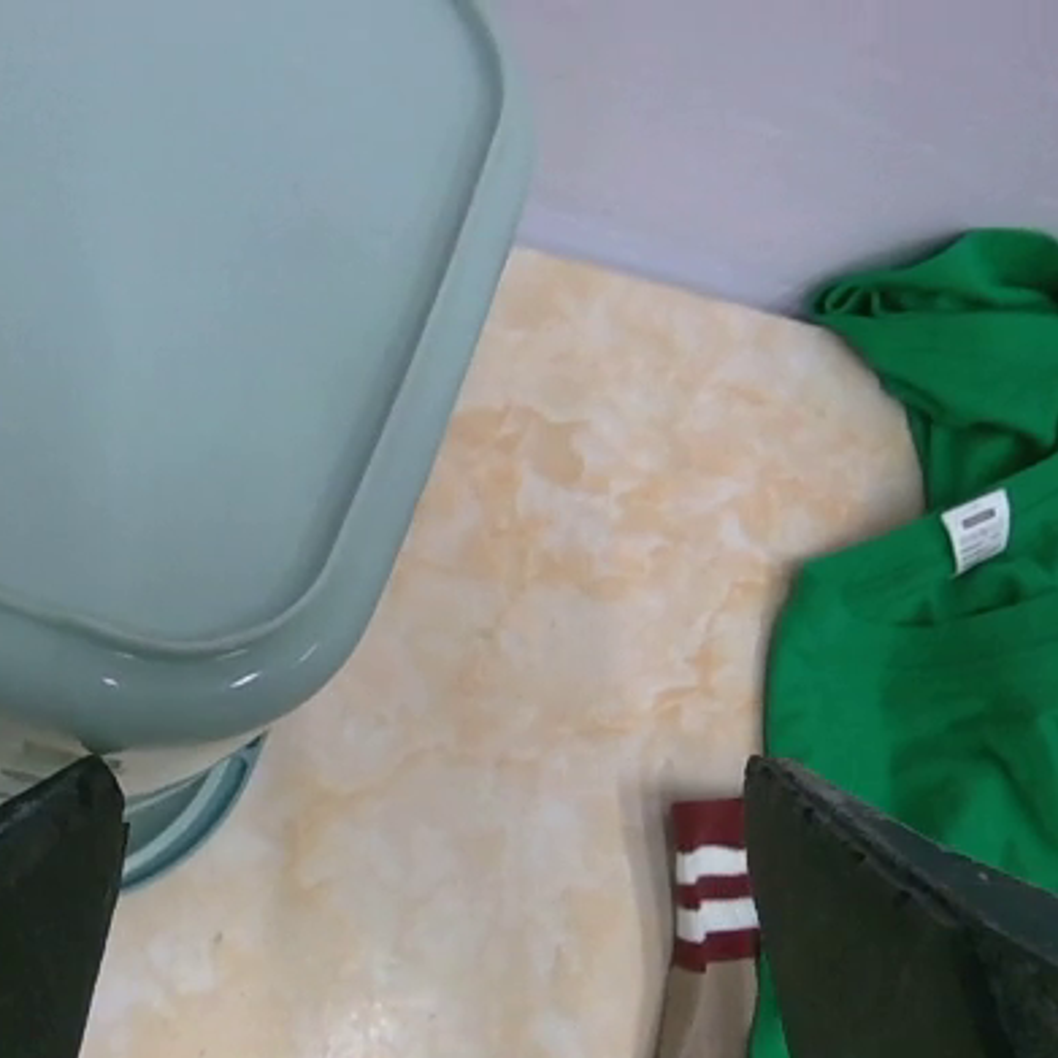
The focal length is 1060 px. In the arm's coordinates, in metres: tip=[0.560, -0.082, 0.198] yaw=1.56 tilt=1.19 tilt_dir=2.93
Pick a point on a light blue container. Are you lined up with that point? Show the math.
Light blue container: at (9, 345)
Going straight down, the gripper lands at: (178, 866)
Offset right in the image: about -0.062 m
Offset up in the image: about 0.049 m
Image right, in the arm's axes = (cos(yaw), sin(yaw)) = (cos(1.56), sin(1.56)) = (0.011, 1.000)
Image up, in the arm's axes = (-sin(yaw), cos(yaw)) = (-1.000, 0.011)
Move = offset right * image right + offset up * image up = -0.062 * (0.011, 1.000) + 0.049 * (-1.000, 0.011) = (-0.050, -0.061) m
Goal = tip + move = (0.560, -0.082) + (-0.050, -0.061) = (0.510, -0.143) m
Length of the move = sqrt((-0.050)^2 + (-0.061)^2) = 0.079 m
Lined up (within 0.02 m)? 0.079 >= 0.02, so no
